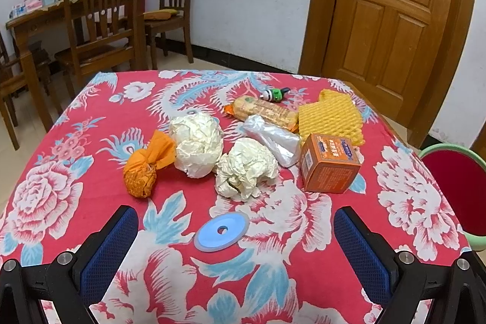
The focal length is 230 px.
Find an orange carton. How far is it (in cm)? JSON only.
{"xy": [330, 165], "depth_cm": 20.6}
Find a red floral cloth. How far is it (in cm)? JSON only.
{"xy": [275, 301], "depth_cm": 14.6}
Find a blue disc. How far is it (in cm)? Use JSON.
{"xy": [221, 232], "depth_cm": 19.2}
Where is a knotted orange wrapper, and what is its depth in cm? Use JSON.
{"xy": [141, 168], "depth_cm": 21.2}
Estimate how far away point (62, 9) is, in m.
0.70
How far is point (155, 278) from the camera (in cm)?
15.2
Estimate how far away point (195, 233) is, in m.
0.19
